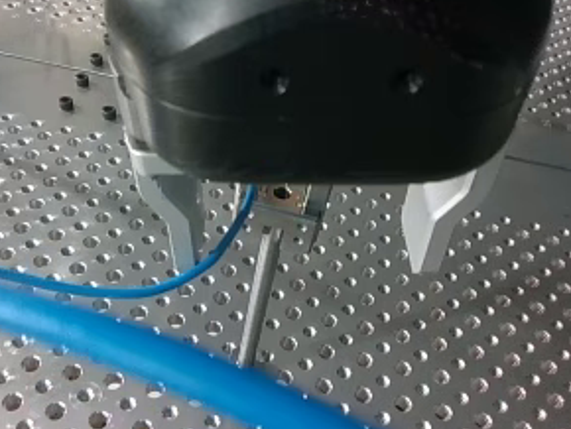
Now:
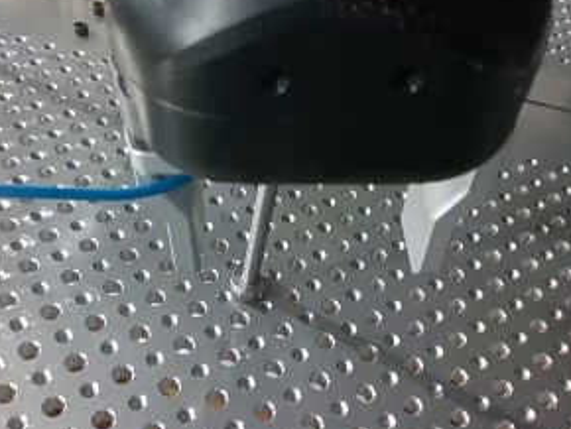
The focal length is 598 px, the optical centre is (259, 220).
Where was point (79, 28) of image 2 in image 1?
[65, 103]
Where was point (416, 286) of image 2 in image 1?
[402, 359]
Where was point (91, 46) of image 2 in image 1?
[78, 121]
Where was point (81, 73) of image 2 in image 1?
[70, 151]
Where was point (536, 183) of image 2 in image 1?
[510, 243]
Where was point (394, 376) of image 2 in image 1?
out of view
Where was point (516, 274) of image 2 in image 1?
[495, 340]
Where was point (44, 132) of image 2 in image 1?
[37, 218]
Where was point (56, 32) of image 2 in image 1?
[41, 108]
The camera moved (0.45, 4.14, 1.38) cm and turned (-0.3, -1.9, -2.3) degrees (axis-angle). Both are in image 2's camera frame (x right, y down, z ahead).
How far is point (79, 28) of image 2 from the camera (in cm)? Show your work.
Same point in image 1: (65, 103)
Lens distortion: small
Without the rotation = (65, 103) rotated by (0.3, 1.9, 2.3) degrees = (91, 94)
Parallax in y = 94 - 28 = 66 px
Pixels from centre = 94 - 220 = -126 px
Depth = (focal length * move down - pixels from centre * move ahead) / parallax = (598 * 4.14 - (-126) * 1.38) / 66 = (2475.72 - (-173.88)) / 66 = 2649.6 / 66 = 40.1 cm
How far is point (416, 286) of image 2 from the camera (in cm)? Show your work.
Same point in image 1: (402, 359)
Lens distortion: small
Without the rotation = (402, 359) rotated by (0.3, 1.9, 2.3) degrees = (417, 363)
Parallax in y = 363 - 286 = 77 px
Pixels from centre = 363 - 220 = 143 px
Depth = (focal length * move down - pixels from centre * move ahead) / parallax = (598 * 4.14 - 143 * 1.38) / 77 = (2475.72 - 197.34) / 77 = 2278.38 / 77 = 29.6 cm
